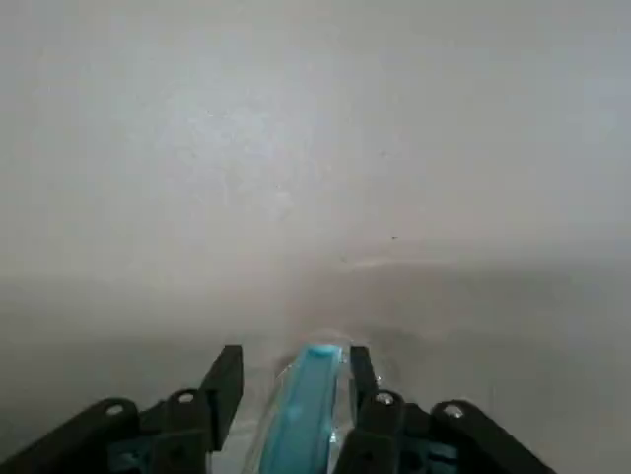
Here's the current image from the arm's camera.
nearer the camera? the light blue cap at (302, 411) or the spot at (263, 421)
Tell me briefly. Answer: The light blue cap at (302, 411) is closer to the camera.
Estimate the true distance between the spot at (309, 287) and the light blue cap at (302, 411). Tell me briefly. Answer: Straight line: 4.2 in.
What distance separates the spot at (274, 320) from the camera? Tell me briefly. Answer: Somewhere near 10.1 in.
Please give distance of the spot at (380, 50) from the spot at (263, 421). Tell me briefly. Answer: ~10.0 in
